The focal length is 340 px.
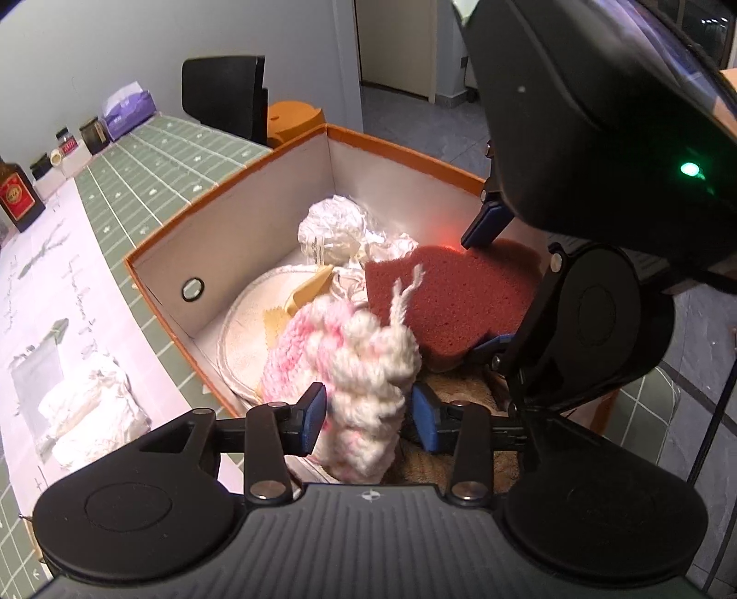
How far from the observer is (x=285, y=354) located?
182 millimetres

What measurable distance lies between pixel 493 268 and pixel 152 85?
108.1cm

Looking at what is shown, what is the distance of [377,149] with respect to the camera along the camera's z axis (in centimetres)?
26.7

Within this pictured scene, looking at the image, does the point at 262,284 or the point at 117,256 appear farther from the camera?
the point at 117,256

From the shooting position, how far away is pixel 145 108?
0.666m

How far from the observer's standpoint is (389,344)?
14.4 centimetres

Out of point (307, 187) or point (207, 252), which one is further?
point (307, 187)

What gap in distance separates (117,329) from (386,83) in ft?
9.024

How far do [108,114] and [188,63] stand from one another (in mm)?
262

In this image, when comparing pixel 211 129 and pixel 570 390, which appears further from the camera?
pixel 211 129

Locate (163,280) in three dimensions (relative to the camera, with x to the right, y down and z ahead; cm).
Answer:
(-16.4, -2.1, 23.6)

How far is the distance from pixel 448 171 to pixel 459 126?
205.2cm

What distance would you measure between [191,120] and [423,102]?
1949mm

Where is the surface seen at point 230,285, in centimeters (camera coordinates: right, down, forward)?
(-12.9, -2.0, 29.8)

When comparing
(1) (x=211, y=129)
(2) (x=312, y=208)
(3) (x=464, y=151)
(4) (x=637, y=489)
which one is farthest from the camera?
(3) (x=464, y=151)

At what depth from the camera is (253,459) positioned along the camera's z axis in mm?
72

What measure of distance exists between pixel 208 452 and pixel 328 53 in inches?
58.92

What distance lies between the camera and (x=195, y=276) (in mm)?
263

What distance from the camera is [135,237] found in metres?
0.392

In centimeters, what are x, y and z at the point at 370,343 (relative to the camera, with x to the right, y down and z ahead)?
(0.0, 1.5, 14.8)

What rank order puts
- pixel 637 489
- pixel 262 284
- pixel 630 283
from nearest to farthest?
pixel 637 489
pixel 630 283
pixel 262 284

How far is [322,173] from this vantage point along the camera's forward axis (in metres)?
0.316

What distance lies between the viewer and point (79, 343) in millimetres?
298
